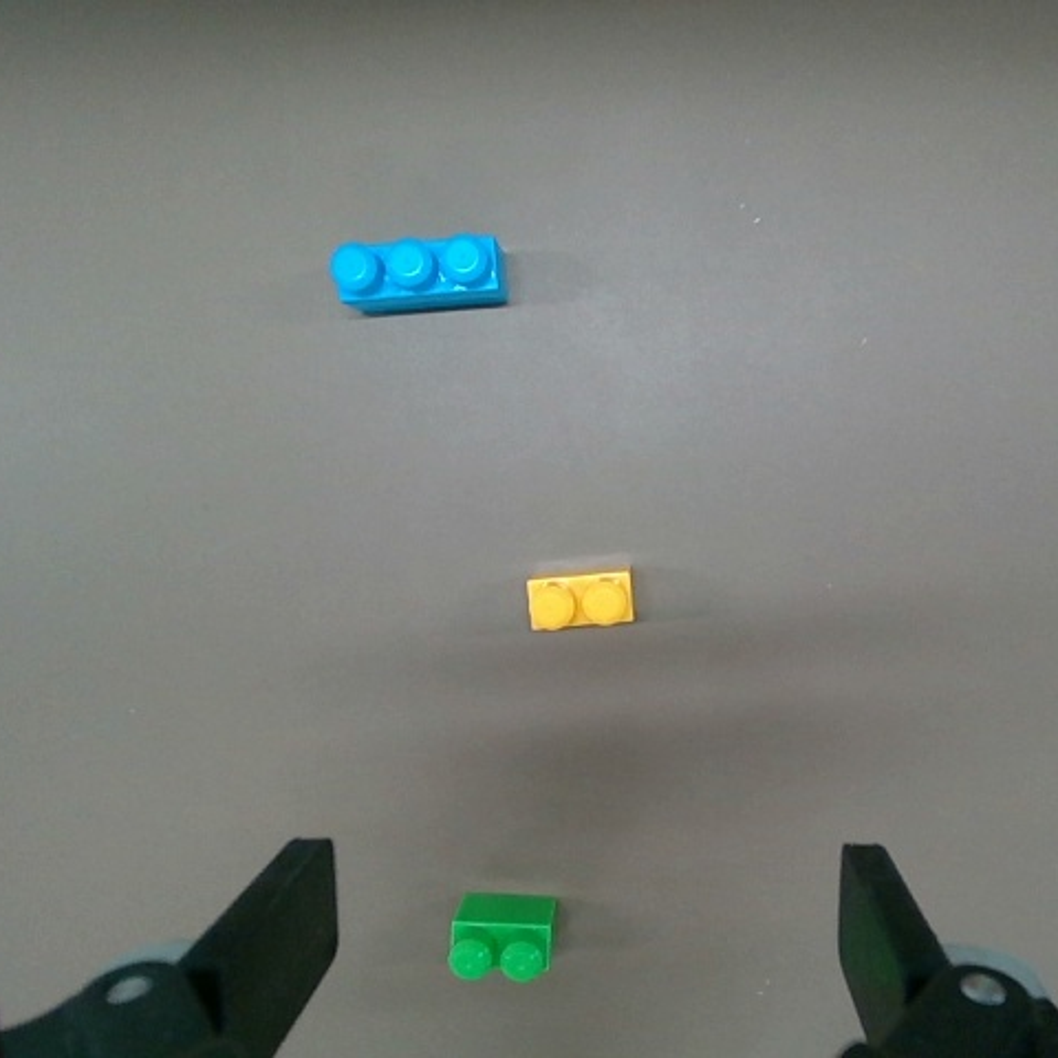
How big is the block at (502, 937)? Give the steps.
Real span ≈ 6.2 cm
Edges: (452, 935), (551, 940)
Apparent span = √((551 − 452)² + (940 − 935)²) = 99 px
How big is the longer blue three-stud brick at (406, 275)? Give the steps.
Real span ≈ 9.5 cm
Edges: (336, 281), (503, 267)
Apparent span = √((503 − 336)² + (281 − 267)²) = 168 px
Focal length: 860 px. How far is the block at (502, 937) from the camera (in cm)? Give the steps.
Depth = focal length × real span / apparent span = 860 × 6.2 / 99 = 53.9 cm
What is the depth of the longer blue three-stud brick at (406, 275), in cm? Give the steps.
Depth = focal length × real span / apparent span = 860 × 9.5 / 168 = 48.6 cm
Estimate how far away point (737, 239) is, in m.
0.530
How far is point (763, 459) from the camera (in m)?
0.544
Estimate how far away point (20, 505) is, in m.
0.544
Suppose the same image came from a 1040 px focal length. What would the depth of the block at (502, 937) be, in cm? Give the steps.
Depth = focal length × real span / apparent span = 1040 × 6.2 / 99 = 65.1 cm
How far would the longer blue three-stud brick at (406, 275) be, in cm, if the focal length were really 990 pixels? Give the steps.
Depth = focal length × real span / apparent span = 990 × 9.5 / 168 = 56.0 cm
